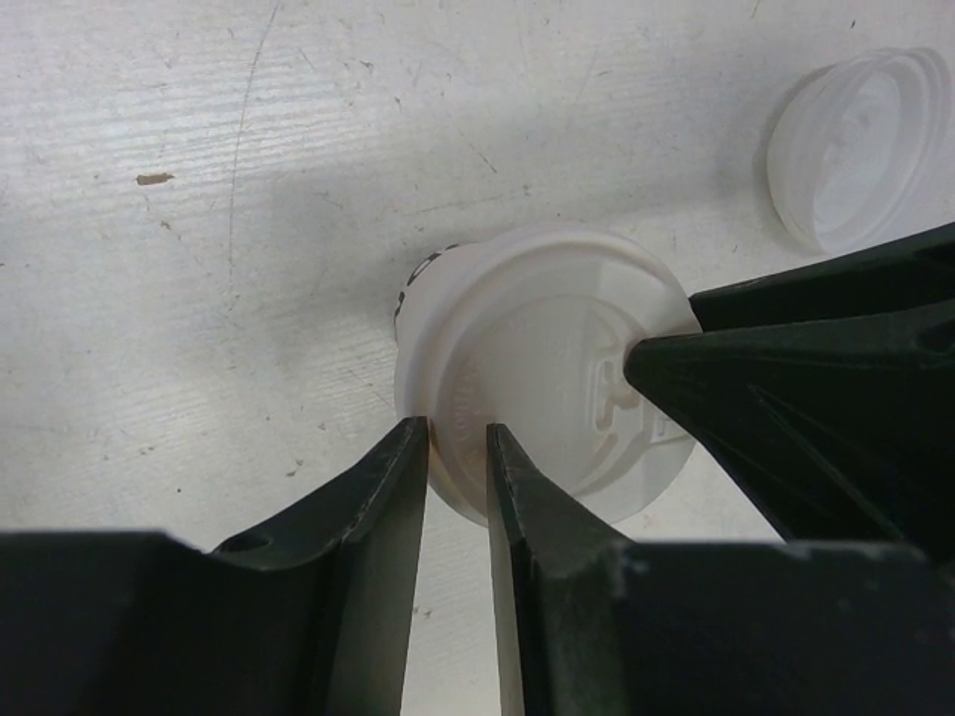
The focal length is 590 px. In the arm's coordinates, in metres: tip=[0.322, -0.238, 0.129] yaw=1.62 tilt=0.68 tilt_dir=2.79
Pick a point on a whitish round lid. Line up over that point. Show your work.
Whitish round lid: at (854, 145)
Where the gripper would land: (453, 431)
Gap right in the image ~ 0.219 m
Gap up in the image ~ 0.084 m
Image right, in the arm's axes = (cos(yaw), sin(yaw)) = (cos(1.62), sin(1.62)) = (-0.049, 0.999)
Image up, in the arm's axes = (-sin(yaw), cos(yaw)) = (-0.999, -0.049)
Move = gap right * image right + gap up * image up = 0.219 * (-0.049, 0.999) + 0.084 * (-0.999, -0.049) = (-0.095, 0.215) m
Target = tip + move = (0.322, -0.238) + (-0.095, 0.215) = (0.227, -0.023) m
Length of the move = sqrt((-0.095)**2 + 0.215**2) = 0.235 m
Lined up to begin with (within 0.02 m)? 0.235 >= 0.02, so no
